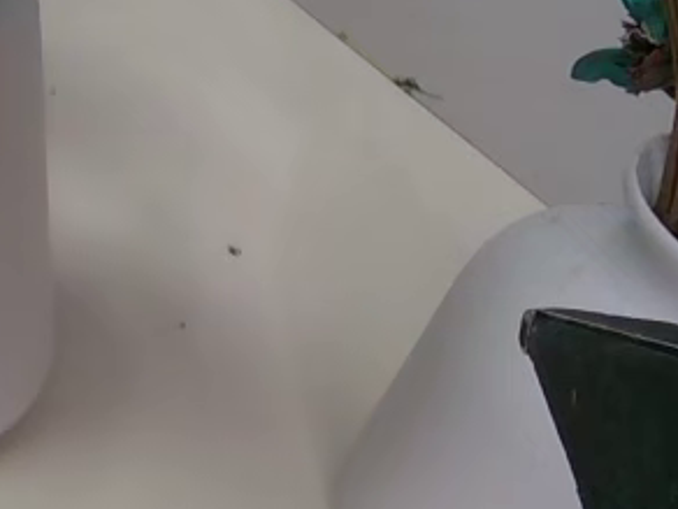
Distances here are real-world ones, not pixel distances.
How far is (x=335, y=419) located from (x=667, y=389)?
226 mm

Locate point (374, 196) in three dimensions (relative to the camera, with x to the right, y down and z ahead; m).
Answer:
(0.014, -0.024, 0.393)

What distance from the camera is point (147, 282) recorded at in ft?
1.034

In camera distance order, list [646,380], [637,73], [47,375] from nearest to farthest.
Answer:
[646,380] < [637,73] < [47,375]

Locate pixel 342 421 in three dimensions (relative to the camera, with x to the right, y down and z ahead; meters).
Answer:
(0.000, 0.055, 0.306)

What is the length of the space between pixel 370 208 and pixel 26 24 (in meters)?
0.229

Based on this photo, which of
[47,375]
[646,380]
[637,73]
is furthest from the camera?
[47,375]

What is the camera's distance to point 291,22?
46.9 cm

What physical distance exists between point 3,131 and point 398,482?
13.4cm

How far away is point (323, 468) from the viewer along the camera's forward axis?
291 millimetres

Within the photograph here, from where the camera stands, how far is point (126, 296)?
307 mm

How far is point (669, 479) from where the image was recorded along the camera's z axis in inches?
3.34

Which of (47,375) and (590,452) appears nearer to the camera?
(590,452)

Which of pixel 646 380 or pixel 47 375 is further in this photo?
pixel 47 375

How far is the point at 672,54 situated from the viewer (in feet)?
0.592

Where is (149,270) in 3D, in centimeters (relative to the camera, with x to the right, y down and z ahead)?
(-6.7, 0.6, 31.9)

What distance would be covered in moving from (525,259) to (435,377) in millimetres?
37

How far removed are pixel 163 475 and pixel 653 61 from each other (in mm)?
171

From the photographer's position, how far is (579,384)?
0.328 feet

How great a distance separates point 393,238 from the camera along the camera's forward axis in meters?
0.379

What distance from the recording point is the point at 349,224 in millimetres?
375

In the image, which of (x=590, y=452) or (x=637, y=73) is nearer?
(x=590, y=452)
